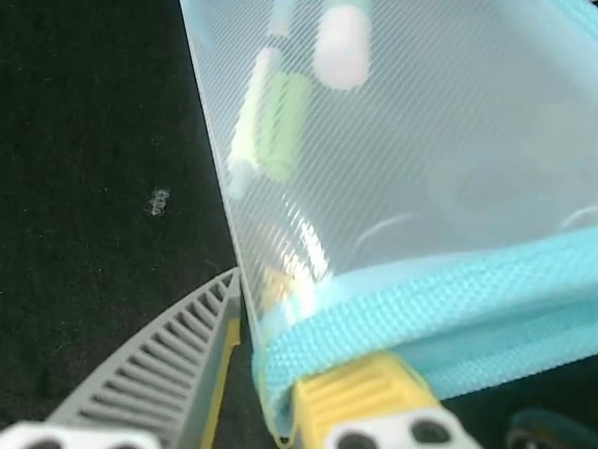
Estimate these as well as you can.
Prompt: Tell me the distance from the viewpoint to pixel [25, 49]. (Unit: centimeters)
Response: 23.3 centimeters

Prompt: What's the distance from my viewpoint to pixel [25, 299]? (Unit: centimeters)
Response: 24.8 centimeters

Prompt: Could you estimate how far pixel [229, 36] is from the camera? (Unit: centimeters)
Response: 20.6 centimeters

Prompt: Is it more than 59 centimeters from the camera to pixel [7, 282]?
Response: no

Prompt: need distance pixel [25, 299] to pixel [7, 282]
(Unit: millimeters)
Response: 13 millimeters

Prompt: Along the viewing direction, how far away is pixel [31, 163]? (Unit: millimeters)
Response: 240 millimeters

